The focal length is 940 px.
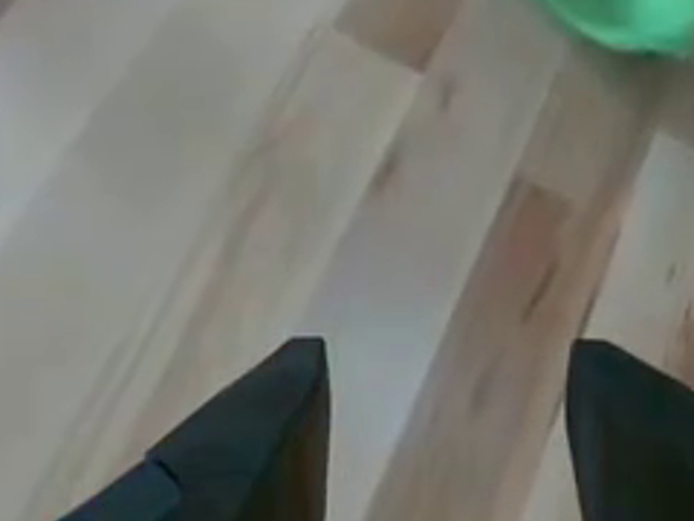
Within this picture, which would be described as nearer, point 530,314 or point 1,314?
point 1,314

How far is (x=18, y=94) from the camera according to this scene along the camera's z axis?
11.91 inches

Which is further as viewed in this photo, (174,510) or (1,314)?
(1,314)

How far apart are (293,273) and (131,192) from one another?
0.057 metres

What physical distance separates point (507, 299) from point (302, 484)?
0.772 ft

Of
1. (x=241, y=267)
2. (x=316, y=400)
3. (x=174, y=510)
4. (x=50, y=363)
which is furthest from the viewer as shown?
(x=241, y=267)

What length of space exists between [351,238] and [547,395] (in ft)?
0.267

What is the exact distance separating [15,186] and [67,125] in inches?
1.04

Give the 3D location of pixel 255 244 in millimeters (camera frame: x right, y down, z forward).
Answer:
(-29, -5, 301)

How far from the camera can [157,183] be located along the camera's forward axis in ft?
0.988

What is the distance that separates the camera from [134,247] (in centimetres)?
29.2

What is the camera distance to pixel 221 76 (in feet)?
1.054

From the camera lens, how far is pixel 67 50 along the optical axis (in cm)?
31.2

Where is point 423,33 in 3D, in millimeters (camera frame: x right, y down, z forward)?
(29, -85, 346)

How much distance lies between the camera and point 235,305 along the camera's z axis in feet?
0.959

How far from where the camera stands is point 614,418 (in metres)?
0.089

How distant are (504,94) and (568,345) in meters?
0.097

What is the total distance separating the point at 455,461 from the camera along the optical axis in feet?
0.946

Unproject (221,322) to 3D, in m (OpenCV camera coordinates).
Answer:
(-0.038, 0.019, 0.289)

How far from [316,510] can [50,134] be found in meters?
0.232

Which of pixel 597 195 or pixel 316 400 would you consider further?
pixel 597 195

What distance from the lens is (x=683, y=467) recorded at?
7.5cm

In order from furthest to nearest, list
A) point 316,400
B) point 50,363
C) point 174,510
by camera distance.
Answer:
1. point 50,363
2. point 316,400
3. point 174,510
